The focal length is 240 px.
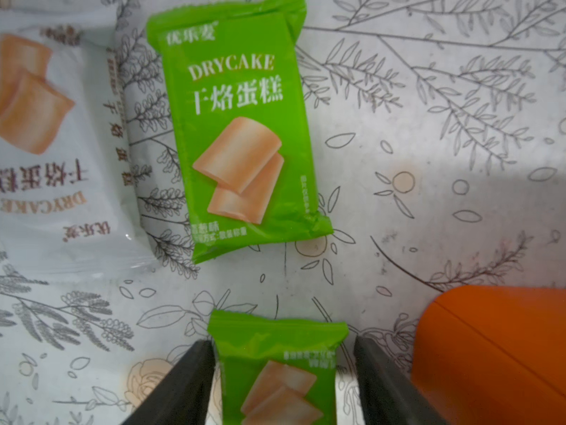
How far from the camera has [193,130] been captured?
0.257ft

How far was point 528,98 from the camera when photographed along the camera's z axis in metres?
0.093

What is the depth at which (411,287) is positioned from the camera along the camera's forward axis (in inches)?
3.92

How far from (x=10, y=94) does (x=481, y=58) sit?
0.164m

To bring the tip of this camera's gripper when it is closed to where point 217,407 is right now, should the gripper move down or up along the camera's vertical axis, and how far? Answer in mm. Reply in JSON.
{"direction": "down", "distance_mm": 29}

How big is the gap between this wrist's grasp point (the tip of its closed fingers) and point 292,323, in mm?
11

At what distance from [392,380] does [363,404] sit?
0.025 meters

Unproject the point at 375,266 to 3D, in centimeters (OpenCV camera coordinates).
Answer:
(3.8, 2.1, 9.9)

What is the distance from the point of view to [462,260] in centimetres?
9.9

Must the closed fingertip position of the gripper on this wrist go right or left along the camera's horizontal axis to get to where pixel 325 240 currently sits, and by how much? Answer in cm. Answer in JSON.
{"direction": "right", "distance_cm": 1.9}

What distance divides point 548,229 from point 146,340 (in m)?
0.171

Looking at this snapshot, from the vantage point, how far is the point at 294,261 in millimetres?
98

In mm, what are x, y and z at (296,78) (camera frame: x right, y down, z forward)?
(4, -41, 78)

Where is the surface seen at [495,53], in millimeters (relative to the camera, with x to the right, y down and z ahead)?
(80, -56, 91)

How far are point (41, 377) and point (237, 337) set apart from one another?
0.092 meters

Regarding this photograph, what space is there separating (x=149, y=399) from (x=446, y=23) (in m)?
0.152

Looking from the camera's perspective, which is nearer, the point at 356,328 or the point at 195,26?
the point at 195,26

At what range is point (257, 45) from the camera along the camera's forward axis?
76 mm

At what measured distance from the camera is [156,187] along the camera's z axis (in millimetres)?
95

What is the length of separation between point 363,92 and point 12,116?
0.394 feet

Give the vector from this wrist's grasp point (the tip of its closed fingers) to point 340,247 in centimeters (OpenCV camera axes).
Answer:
(2.5, -3.7, 0.2)

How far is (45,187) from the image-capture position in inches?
3.09

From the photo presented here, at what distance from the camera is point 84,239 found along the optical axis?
0.269ft

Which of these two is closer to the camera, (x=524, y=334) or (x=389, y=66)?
(x=524, y=334)

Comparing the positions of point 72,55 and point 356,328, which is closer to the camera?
point 72,55
